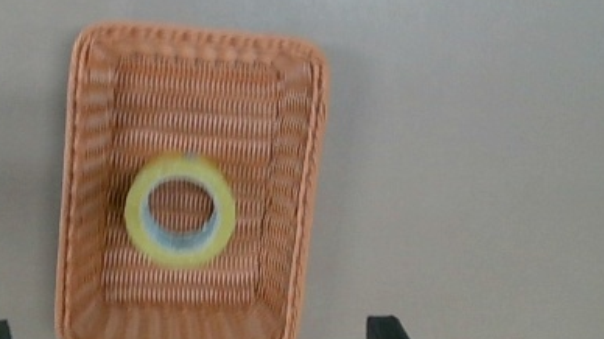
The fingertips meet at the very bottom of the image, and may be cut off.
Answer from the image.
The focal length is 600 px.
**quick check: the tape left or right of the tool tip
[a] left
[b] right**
a

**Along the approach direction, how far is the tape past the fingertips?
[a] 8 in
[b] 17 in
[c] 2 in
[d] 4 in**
b

